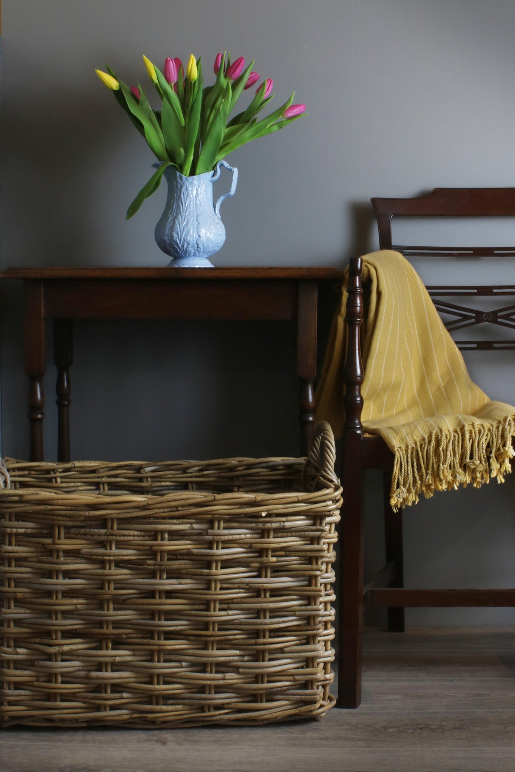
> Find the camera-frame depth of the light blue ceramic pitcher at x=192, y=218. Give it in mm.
Maybe 1807 millimetres.
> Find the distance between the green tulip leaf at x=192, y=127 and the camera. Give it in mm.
Approximately 1773 millimetres.
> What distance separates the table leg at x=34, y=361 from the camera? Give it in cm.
It's about 173.4 centimetres away.
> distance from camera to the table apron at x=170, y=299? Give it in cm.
174.1 centimetres or so.
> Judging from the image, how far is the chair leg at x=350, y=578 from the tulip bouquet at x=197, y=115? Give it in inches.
Somewhere around 33.4 inches.
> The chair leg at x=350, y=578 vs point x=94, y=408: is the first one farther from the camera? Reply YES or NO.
NO
